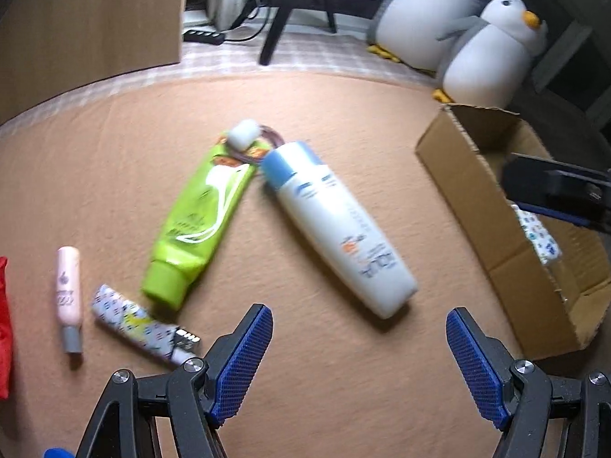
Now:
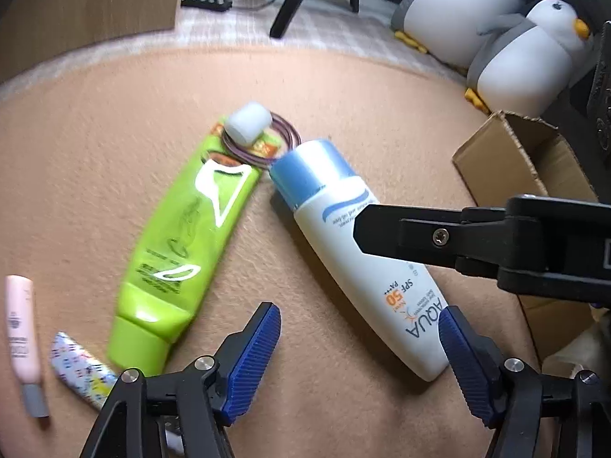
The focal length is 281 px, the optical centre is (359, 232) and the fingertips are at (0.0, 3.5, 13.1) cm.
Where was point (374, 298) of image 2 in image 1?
[335, 249]
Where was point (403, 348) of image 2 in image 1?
[362, 289]
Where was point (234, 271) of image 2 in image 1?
[236, 236]
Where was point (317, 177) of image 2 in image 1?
[291, 167]
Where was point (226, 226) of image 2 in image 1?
[230, 206]
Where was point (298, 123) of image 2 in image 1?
[283, 131]
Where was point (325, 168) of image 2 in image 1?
[298, 160]
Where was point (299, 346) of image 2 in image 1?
[281, 288]
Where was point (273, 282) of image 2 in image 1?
[264, 242]
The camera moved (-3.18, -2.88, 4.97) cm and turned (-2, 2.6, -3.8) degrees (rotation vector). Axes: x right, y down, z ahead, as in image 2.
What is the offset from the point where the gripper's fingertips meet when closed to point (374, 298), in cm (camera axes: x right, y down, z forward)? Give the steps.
Same point in image 1: (335, 249)
Lens distortion: small
Without the rotation = (335, 249) rotated by (2, -2.6, 3.8) degrees = (321, 237)
Shift in y = 237 - 298 = -61 px
Pixels from centre = 237 - 232 = 5 px
Depth = (focal length * move down - pixels from centre * move ahead) / shift = (281 * (-2.88) - 5 * 4.97) / (-61) = (-809.28 - 24.85) / (-61) = -834.13 / (-61) = 13.7 cm
Right of the camera = (x - centre x) * depth / focal length = (374 - 359) * 13.7 / 281 = 0.7 cm
Down from the camera = (y - centre y) * depth / focal length = (298 - 232) * 13.7 / 281 = 3.2 cm
From the fingertips = (right, down, depth) - fingertips = (0.7, 3.2, 13.7) - (0.0, 3.5, 13.1) = (0.7, -0.3, 0.6) cm
Is that point where the fingertips would close? maybe
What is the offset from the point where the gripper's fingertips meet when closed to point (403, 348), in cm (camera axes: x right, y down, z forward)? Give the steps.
Same point in image 1: (362, 289)
Lens distortion: too large to triangulate
Depth by eye ~ 12.8 cm
Right of the camera ~ 2.2 cm
Down from the camera ~ 5.7 cm
From the fingertips = (right, down, depth) - fingertips = (2.2, 5.7, 12.8) - (0.0, 3.5, 13.1) = (2.2, 2.2, -0.3) cm
Is that point where the fingertips would close? no
